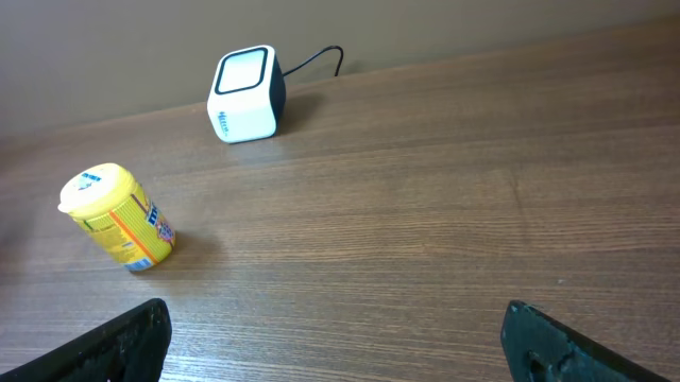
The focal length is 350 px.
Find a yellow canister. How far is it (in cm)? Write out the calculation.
Pixel: (107, 203)
Edge pixels: (76, 175), (166, 256)
Size in the image = sqrt((166 - 76)^2 + (256 - 175)^2) = 121 px
True size: about 10.2 cm
Depth = focal length * true size / size in the image = 350 * 10.2 / 121 = 29.5 cm
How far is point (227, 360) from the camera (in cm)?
23.5
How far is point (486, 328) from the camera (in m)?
0.210
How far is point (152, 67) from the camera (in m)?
0.630
